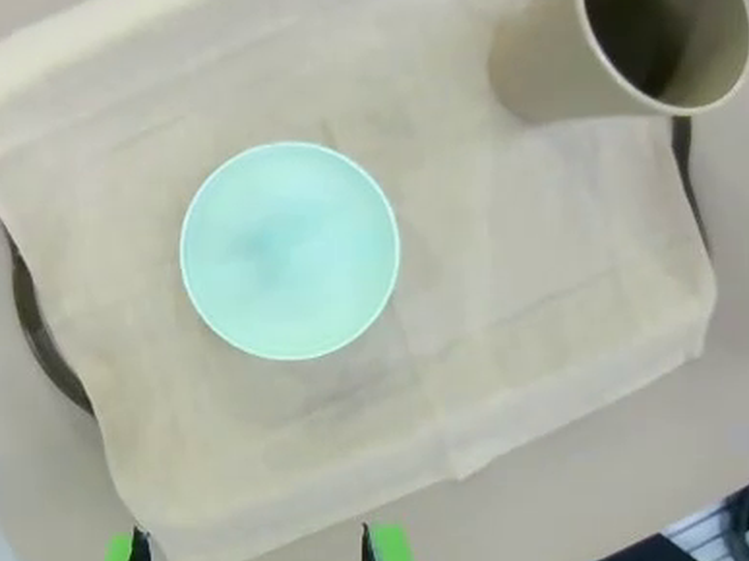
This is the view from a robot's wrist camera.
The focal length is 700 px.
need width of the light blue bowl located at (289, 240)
It measures about 11.5 cm.
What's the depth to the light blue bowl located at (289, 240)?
Maybe 37.3 cm.
